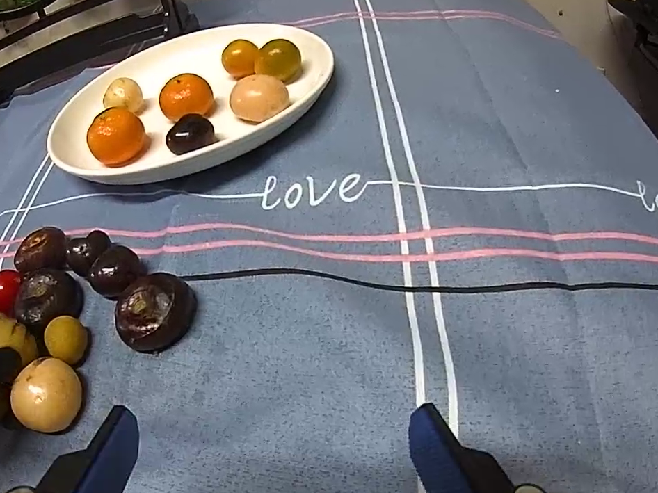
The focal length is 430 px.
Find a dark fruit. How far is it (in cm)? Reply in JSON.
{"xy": [156, 311], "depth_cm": 20.8}
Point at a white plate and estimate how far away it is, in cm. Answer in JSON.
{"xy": [195, 53], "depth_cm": 39.3}
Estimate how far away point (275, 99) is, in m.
0.291
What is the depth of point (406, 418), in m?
0.167
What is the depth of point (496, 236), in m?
0.204
